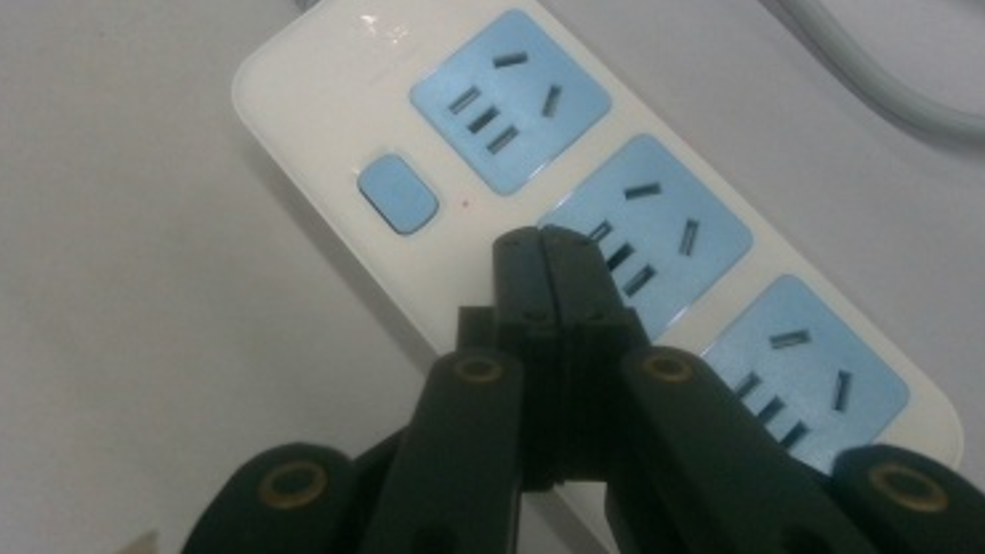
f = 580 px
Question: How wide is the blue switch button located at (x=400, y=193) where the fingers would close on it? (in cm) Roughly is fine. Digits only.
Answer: 1

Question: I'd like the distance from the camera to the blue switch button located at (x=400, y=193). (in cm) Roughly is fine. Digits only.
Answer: 13

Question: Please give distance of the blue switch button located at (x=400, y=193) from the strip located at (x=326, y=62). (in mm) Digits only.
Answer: 37

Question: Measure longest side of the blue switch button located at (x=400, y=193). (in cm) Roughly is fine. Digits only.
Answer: 2

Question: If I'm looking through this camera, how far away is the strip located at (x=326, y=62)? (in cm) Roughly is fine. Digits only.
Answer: 13

